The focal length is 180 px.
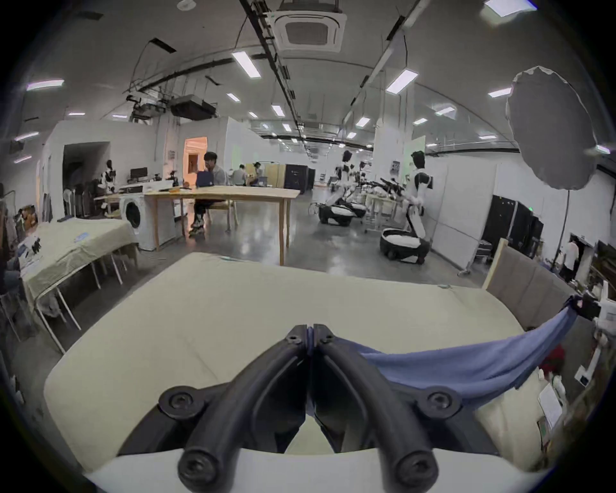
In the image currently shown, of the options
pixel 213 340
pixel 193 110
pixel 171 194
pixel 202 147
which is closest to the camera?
pixel 213 340

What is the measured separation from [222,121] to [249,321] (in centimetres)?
718.2

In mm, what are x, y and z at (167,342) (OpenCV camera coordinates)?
(-429, 289, 396)

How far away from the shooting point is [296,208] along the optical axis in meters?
5.13

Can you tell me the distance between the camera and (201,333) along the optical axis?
18.43 inches

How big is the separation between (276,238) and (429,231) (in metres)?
2.75

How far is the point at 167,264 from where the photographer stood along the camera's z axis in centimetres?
156.8

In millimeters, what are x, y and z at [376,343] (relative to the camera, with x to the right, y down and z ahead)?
(225, 319, 525)

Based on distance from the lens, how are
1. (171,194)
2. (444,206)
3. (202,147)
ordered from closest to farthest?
1. (171,194)
2. (444,206)
3. (202,147)

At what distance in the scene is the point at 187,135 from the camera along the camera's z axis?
5171mm

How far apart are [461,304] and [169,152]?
331.24 inches

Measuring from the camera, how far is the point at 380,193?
3.54 m

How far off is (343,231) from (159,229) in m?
3.02

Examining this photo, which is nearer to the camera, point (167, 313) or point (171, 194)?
point (167, 313)

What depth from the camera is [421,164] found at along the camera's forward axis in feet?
6.42

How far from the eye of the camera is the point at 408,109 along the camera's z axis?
13.427ft

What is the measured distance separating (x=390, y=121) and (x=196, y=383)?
21.334 ft

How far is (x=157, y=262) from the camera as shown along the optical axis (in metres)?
1.56

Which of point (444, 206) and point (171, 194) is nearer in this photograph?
point (171, 194)

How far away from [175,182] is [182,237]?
1.31 metres

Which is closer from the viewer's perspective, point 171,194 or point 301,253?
point 171,194

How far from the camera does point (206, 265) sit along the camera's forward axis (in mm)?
866

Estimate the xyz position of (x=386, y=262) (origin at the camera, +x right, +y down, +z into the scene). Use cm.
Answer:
(104.1, 19.8, 228.3)
